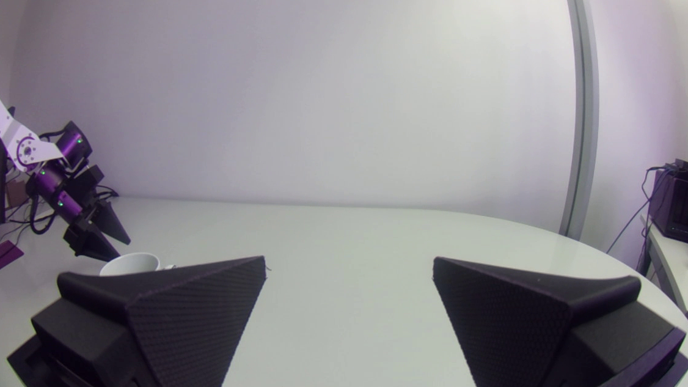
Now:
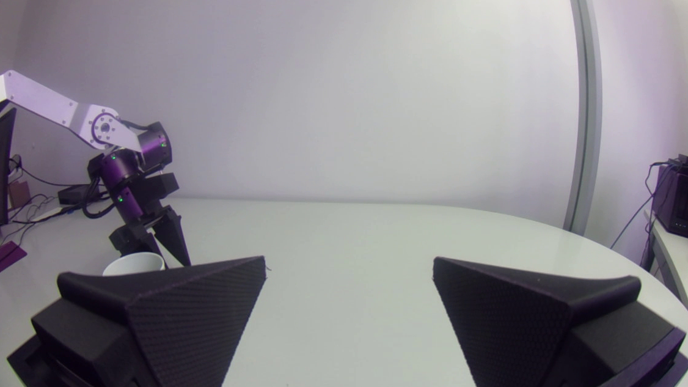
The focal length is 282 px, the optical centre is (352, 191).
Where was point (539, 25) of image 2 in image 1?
[536, 31]
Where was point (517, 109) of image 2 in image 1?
[514, 114]
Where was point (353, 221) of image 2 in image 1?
[349, 225]
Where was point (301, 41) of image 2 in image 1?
[299, 45]
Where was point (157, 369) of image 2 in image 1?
on the gripper
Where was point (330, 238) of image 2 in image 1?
[326, 242]
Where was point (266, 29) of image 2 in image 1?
[264, 32]
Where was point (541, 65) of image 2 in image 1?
[538, 70]
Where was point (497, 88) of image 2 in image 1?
[494, 93]
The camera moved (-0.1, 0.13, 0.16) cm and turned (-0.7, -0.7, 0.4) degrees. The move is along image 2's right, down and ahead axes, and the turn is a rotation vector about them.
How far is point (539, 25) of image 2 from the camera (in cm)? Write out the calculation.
Match in image 1: (536, 31)
Lens distortion: too large to triangulate
Depth ≈ 61.8 cm
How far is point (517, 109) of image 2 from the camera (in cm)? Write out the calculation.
Match in image 1: (514, 114)
Lens distortion: too large to triangulate
Depth ≈ 70.3 cm
